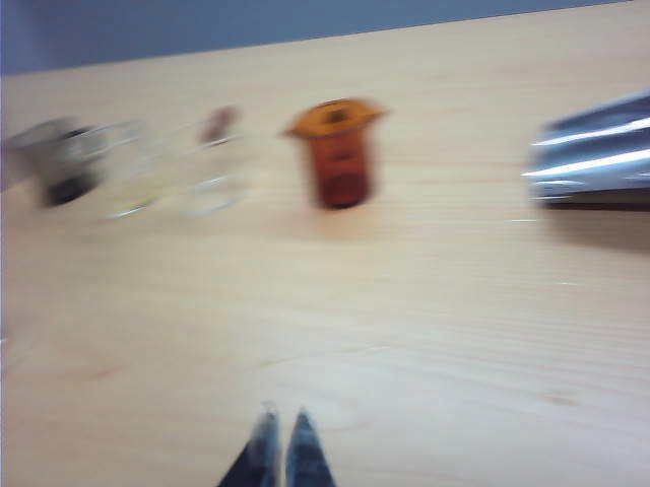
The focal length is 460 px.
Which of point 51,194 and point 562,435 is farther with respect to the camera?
point 51,194

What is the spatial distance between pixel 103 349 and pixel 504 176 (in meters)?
0.293

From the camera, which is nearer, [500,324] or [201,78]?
[500,324]

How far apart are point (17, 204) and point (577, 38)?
2.003 ft

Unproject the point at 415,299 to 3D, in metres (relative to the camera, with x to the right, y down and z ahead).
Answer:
(0.048, 0.033, 0.262)

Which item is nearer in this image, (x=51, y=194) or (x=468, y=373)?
(x=468, y=373)

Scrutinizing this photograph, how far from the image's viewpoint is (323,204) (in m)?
0.348

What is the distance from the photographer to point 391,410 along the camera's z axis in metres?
0.214

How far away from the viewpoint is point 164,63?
2.530ft

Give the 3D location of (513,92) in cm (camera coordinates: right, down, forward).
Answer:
(17.1, -14.0, 43.5)

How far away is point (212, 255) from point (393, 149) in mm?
178

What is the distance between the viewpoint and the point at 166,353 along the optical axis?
26.9 centimetres

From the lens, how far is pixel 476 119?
0.411 meters

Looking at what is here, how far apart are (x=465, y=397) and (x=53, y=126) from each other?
1.477 feet

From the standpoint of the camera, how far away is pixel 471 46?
547mm

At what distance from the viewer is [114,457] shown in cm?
22.3

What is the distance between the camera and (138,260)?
34.7 centimetres

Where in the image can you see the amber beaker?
[338,152]
